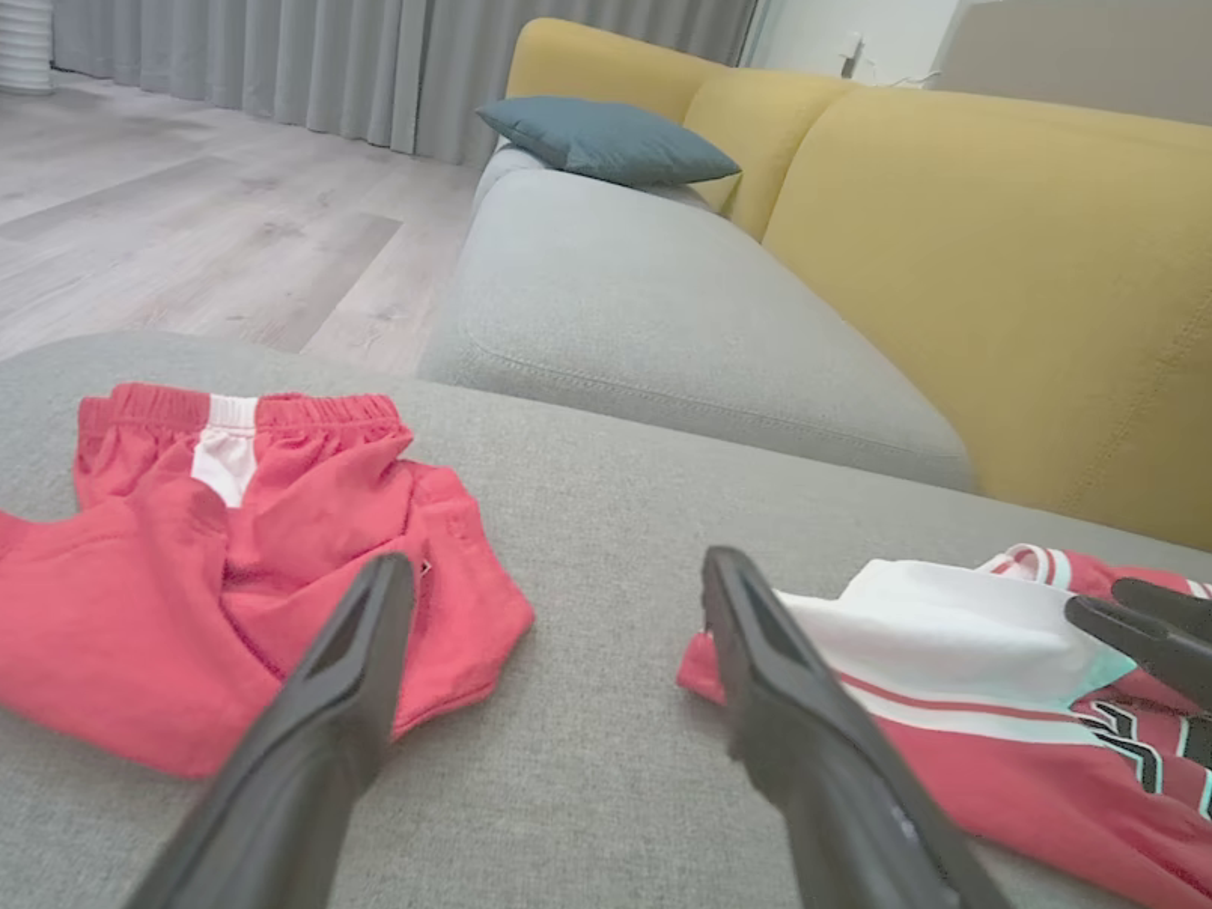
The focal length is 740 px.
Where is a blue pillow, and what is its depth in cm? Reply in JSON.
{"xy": [606, 140], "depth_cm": 160.0}
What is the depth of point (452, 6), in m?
3.186
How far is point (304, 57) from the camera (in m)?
3.256
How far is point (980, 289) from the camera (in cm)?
83.7
